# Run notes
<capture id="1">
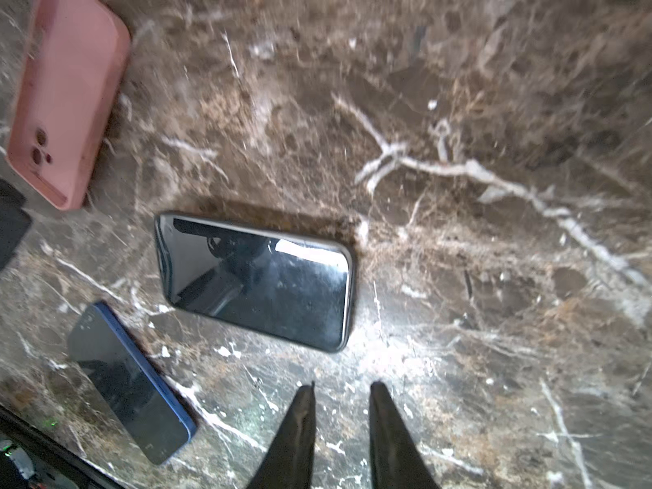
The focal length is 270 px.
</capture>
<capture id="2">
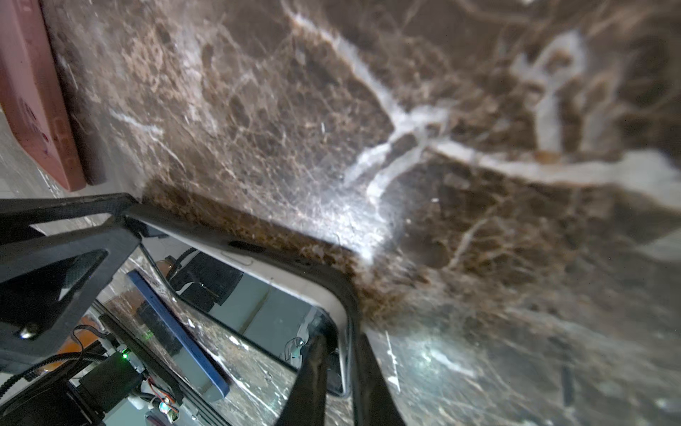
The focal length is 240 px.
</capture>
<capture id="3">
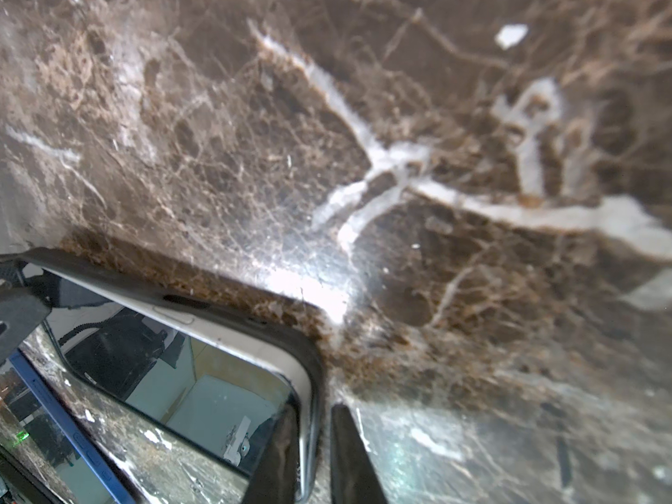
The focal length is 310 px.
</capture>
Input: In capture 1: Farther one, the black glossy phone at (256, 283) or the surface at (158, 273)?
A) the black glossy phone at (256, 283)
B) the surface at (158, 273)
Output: B) the surface at (158, 273)
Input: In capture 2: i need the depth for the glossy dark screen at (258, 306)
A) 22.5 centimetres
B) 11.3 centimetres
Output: B) 11.3 centimetres
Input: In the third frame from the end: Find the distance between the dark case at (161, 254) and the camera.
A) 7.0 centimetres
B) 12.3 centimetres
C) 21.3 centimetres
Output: C) 21.3 centimetres
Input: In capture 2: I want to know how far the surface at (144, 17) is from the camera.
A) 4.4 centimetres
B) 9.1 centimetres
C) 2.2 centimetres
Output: B) 9.1 centimetres
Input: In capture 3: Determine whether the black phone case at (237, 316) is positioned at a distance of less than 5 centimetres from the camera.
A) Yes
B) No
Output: B) No
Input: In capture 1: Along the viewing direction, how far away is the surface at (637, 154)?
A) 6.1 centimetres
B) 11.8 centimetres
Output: B) 11.8 centimetres
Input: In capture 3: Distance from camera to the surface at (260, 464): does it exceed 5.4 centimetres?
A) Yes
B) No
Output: A) Yes
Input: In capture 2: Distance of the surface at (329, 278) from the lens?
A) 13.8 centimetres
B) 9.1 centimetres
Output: B) 9.1 centimetres
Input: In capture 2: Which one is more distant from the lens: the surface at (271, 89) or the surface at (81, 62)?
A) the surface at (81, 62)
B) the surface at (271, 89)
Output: A) the surface at (81, 62)
